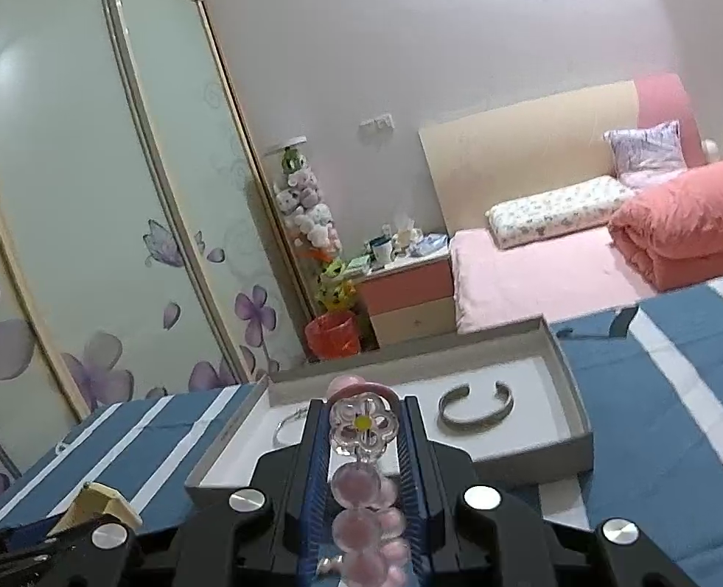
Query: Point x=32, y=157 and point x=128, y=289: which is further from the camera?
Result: point x=128, y=289
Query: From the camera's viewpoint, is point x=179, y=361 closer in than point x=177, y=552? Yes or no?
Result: no
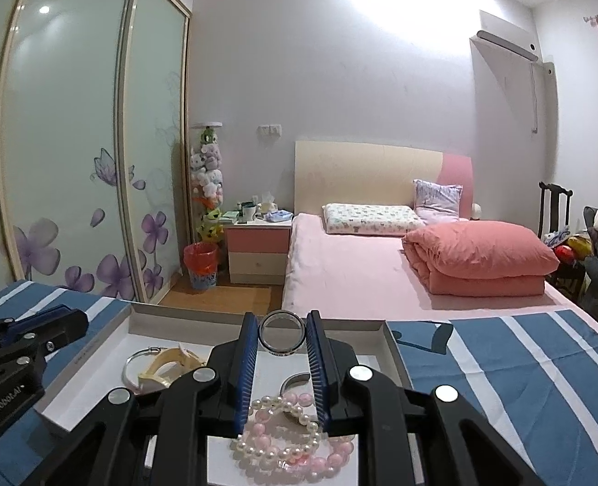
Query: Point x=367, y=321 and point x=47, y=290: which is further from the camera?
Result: point x=47, y=290
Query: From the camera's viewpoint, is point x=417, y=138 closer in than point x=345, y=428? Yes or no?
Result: no
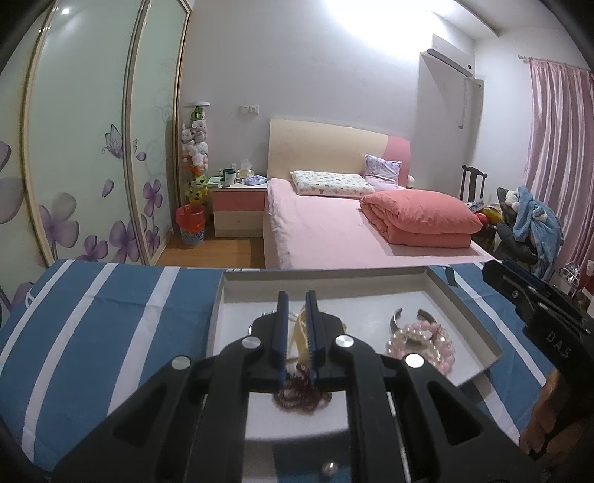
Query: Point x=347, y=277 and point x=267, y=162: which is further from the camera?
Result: point x=267, y=162
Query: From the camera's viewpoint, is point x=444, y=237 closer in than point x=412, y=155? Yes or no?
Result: yes
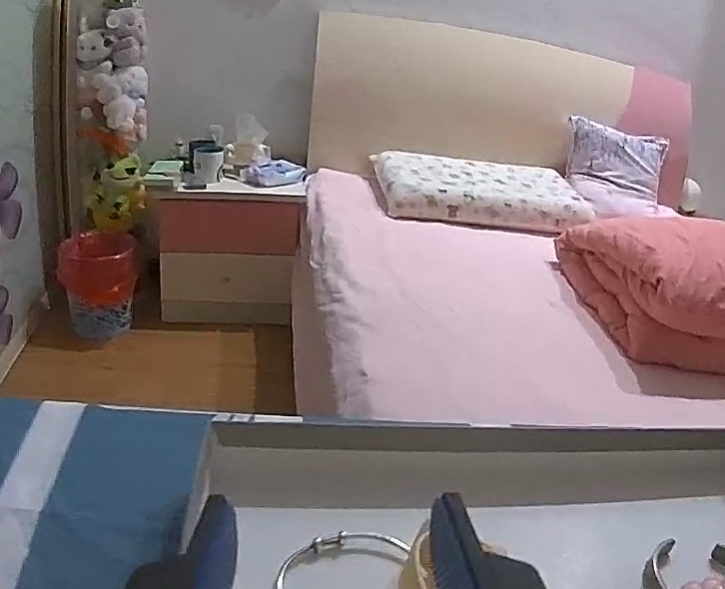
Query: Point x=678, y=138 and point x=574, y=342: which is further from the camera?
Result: point x=678, y=138
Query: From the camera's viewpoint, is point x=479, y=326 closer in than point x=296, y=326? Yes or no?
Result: yes
